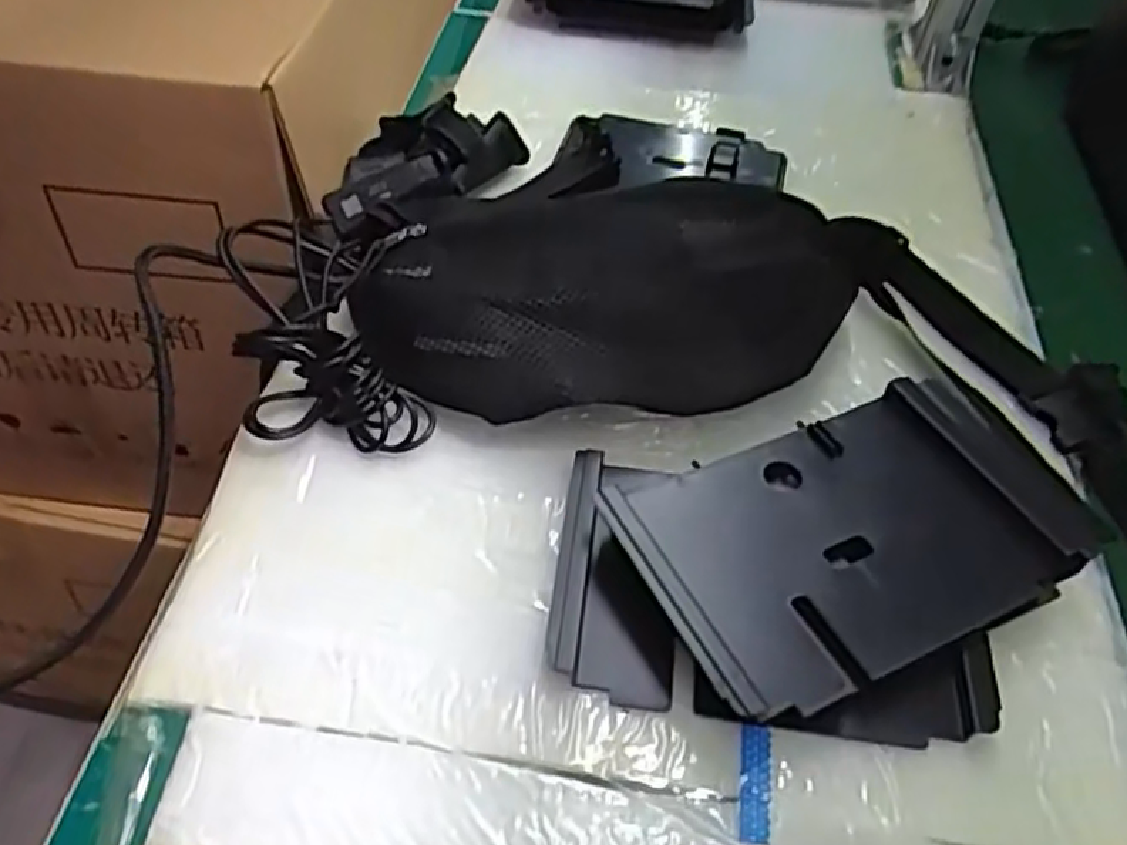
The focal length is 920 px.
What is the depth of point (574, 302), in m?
0.439
